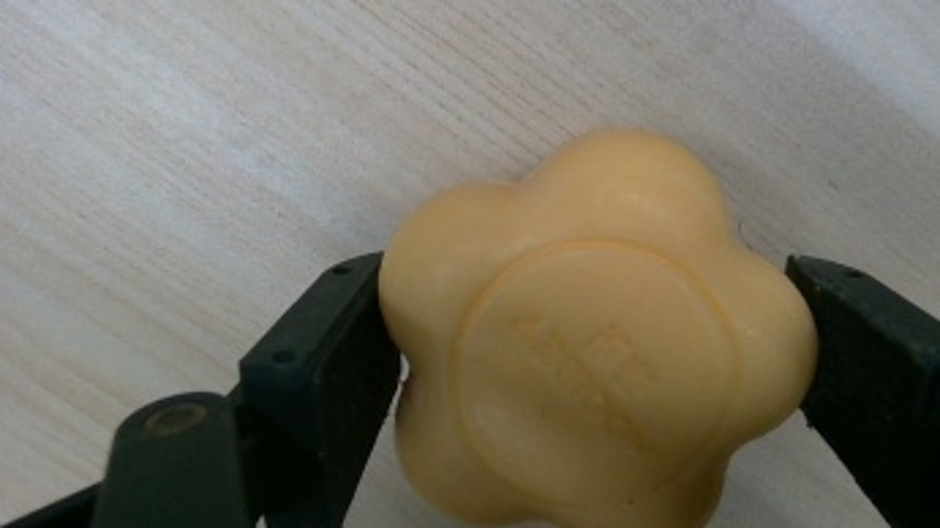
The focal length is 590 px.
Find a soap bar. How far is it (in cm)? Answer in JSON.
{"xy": [606, 338], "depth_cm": 7.0}
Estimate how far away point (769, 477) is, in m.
0.123
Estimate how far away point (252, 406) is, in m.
0.067
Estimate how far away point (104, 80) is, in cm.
10.6
